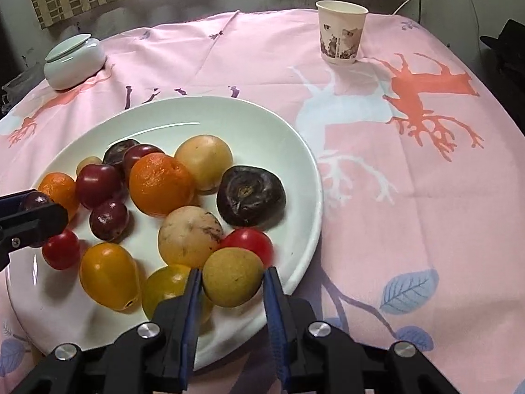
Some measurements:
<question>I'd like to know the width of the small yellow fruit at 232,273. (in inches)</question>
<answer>Close to 1.0 inches.</answer>
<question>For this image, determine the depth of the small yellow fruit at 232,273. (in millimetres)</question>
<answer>It's 110 millimetres away.</answer>
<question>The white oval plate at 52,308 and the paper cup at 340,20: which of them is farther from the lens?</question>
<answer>I'd go with the paper cup.</answer>
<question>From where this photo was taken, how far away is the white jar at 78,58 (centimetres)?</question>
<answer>Close to 43.6 centimetres.</answer>
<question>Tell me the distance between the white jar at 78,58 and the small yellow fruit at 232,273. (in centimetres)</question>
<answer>~54.3 centimetres</answer>
